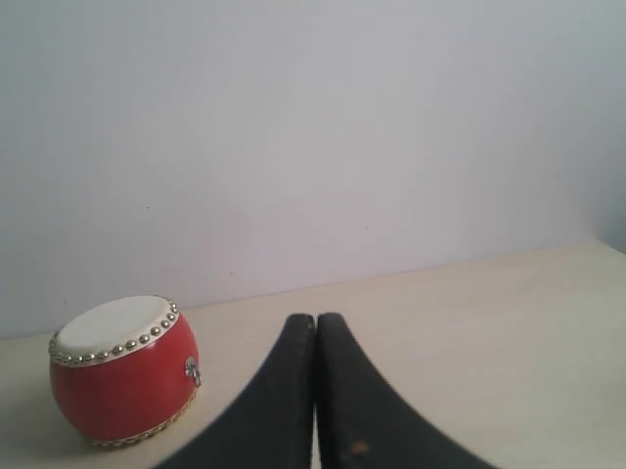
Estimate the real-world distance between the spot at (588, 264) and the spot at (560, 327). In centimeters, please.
16.6 centimeters
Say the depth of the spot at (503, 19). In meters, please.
0.564 meters
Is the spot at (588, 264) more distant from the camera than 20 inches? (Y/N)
Y
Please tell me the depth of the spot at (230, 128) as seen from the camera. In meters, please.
0.595 meters
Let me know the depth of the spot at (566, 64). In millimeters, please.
589 millimeters
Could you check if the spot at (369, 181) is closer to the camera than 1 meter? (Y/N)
Y
